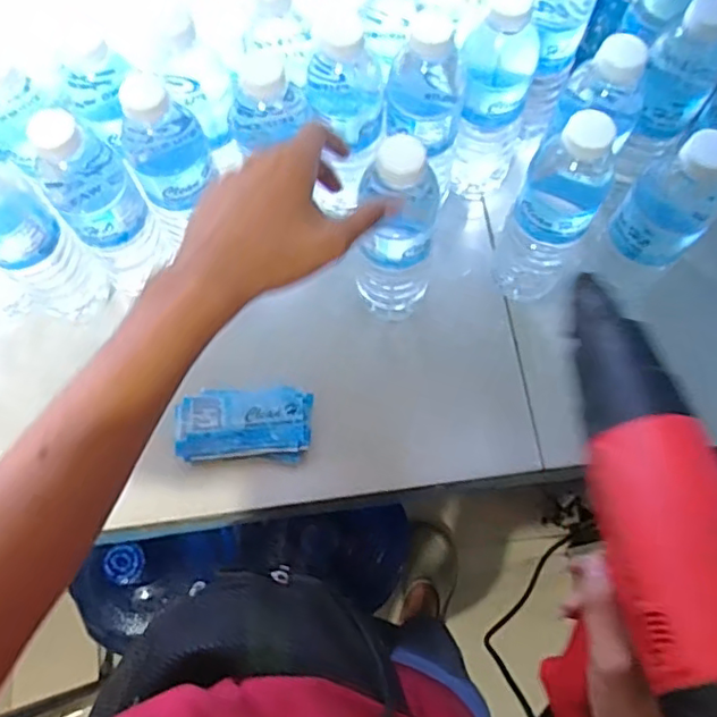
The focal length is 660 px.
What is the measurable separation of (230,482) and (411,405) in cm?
16.7

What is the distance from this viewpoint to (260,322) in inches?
23.28

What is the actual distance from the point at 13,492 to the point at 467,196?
47.7 centimetres

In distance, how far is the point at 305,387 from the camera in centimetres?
58.7

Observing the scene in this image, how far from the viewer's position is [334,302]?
0.603m

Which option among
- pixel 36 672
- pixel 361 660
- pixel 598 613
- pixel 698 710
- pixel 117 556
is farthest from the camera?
pixel 36 672

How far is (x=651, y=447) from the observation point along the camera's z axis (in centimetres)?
36.0

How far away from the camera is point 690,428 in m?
0.361

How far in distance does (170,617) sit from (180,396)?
180 mm

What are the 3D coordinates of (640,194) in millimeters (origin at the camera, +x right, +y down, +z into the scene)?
(199, -116, 470)

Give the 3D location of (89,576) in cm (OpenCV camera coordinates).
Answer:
(-38.8, 31.5, 95.8)

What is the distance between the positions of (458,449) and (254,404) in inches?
7.06

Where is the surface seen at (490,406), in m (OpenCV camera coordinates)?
(0.115, 0.042, 0.576)

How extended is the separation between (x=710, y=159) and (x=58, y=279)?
20.88 inches

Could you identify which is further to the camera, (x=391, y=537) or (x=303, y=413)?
(x=391, y=537)

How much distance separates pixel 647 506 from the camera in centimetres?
34.6

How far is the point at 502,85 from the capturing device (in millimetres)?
504

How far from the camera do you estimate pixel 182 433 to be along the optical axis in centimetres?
55.8

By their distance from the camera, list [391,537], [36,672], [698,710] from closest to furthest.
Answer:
[698,710], [391,537], [36,672]

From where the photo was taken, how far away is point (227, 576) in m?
0.495

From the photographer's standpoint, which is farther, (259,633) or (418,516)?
(418,516)

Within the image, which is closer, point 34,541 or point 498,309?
point 34,541

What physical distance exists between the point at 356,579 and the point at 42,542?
0.703m
